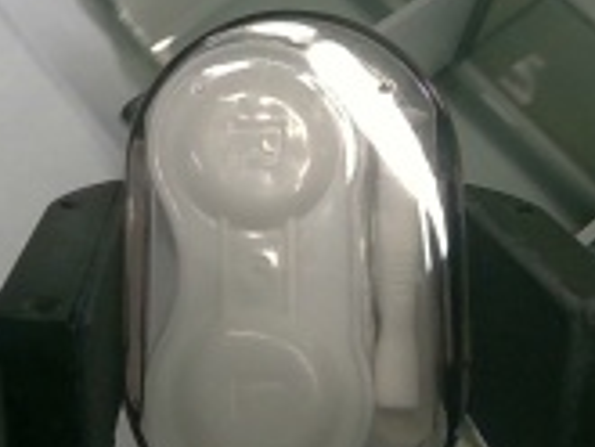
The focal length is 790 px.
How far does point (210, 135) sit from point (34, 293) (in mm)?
24

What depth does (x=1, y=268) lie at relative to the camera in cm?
16.7

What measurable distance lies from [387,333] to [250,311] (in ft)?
0.046

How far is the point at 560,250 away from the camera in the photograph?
82mm

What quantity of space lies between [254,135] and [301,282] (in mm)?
16

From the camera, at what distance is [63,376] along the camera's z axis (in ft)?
0.223

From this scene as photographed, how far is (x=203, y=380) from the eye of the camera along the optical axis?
3.03 inches

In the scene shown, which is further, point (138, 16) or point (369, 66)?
point (138, 16)

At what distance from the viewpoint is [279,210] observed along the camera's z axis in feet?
0.261

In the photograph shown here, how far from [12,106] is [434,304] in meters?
0.132

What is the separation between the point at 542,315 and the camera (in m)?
0.075

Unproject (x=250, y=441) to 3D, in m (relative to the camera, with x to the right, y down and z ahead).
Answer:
(-0.005, 0.021, 0.077)

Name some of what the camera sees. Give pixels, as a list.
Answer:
- small clear oval case (290,272)

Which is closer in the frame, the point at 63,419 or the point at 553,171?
the point at 63,419

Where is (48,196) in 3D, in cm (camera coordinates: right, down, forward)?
(-5.6, -0.6, 17.3)

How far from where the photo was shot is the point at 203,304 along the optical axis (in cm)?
7.8

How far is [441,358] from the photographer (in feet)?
0.265
